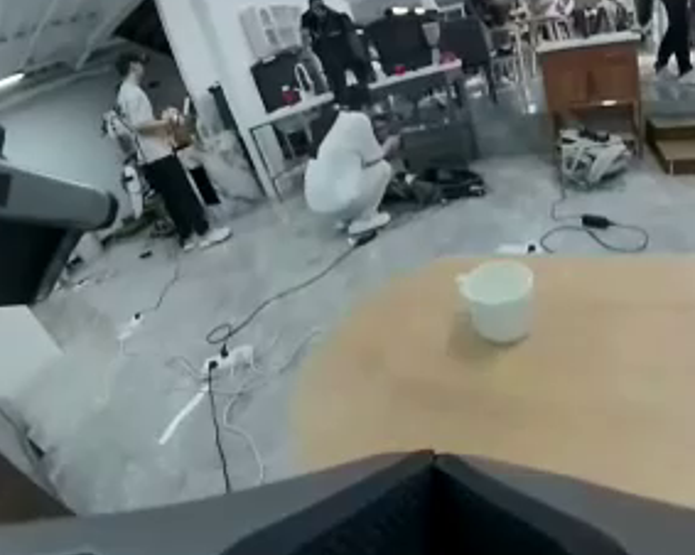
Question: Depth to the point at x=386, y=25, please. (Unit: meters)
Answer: 3.119 m

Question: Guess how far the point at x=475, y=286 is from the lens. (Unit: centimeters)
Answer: 55.4 cm

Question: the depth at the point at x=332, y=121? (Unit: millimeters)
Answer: 2241 mm

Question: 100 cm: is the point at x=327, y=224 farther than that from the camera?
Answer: yes

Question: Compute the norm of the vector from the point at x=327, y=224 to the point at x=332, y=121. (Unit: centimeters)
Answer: 80.7 cm

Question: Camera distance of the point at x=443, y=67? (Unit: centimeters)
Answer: 247.5 cm

